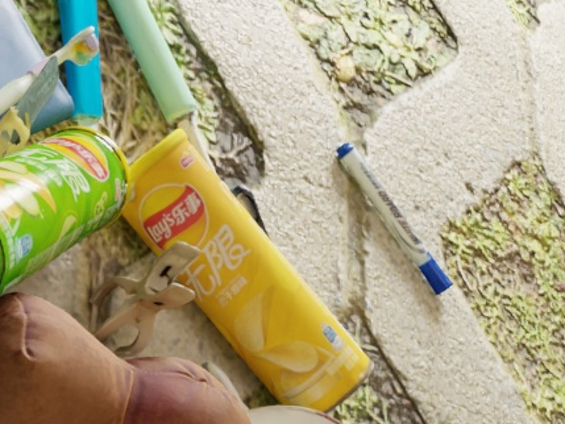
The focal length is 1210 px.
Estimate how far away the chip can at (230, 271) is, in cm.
83.1
